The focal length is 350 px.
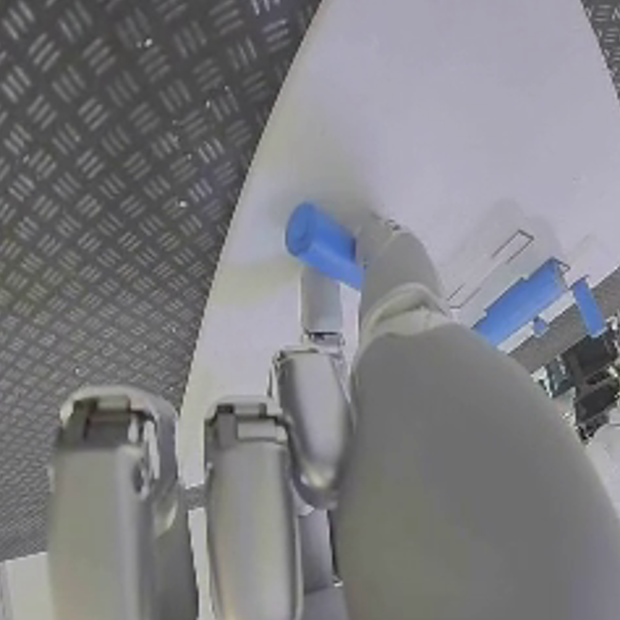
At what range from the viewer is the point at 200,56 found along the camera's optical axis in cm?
7.6

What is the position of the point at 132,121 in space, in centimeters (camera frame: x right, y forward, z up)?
(-4.5, 8.1, 3.8)

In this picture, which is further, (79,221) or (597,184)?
(597,184)

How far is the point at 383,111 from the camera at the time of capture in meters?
0.10

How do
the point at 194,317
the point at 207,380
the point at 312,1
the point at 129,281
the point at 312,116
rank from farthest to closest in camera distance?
1. the point at 207,380
2. the point at 194,317
3. the point at 129,281
4. the point at 312,116
5. the point at 312,1

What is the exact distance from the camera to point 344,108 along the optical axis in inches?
3.70

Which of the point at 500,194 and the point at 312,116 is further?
the point at 500,194

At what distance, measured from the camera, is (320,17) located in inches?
2.92

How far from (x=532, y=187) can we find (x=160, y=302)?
162 millimetres

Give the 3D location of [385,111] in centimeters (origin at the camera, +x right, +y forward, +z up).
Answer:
(2.0, 9.7, 4.7)

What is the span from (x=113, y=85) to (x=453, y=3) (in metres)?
0.08

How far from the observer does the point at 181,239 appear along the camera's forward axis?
11.5cm

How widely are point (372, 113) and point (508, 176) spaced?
0.235 feet

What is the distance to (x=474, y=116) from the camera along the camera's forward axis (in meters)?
0.10

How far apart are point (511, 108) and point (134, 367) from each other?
0.574 feet

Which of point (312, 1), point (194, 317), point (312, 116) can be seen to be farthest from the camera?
point (194, 317)

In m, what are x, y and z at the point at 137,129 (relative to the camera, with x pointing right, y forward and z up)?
(-0.044, 0.083, 0.037)

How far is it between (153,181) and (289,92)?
0.04m

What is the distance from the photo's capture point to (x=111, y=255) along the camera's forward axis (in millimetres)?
108

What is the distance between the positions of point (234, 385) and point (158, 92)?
14.2 centimetres

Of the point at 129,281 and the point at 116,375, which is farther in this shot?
the point at 116,375

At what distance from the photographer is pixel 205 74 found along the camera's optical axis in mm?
79

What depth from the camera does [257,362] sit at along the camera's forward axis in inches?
7.39
